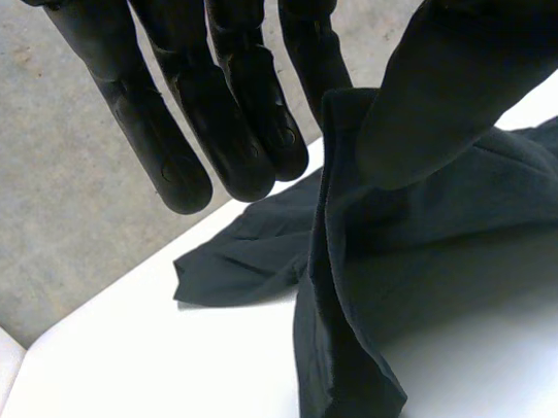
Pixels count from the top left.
> Can you tell how far the surface at x=244, y=379 is from the camera (cm)? No need to be exact.
36 cm.
> what is distance of the surface at x=113, y=326 to the camera
Report lengths in cm. No need to be exact.
61 cm.
> Estimate depth: the surface at x=113, y=412. Report lengths in cm. No need to be exact.
42 cm.
> Looking at this photo, would you say the surface at x=396, y=298 is nearer to the camera than the surface at x=139, y=218? Reply YES or NO.
YES.
> Q: distance between the surface at x=484, y=341 and the surface at x=154, y=216 (cm)? No need to be exact.
67 cm.
